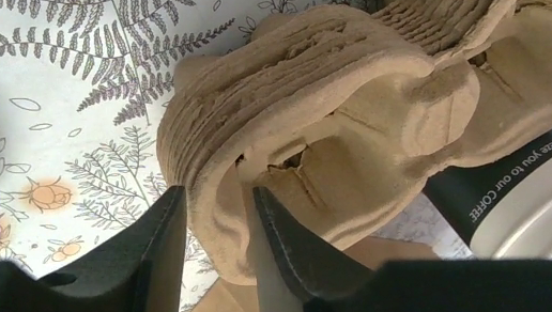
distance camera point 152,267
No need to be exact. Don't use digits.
Seventy-nine millimetres
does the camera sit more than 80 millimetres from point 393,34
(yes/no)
Yes
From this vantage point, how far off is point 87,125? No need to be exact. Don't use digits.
One hundred ninety-eight millimetres
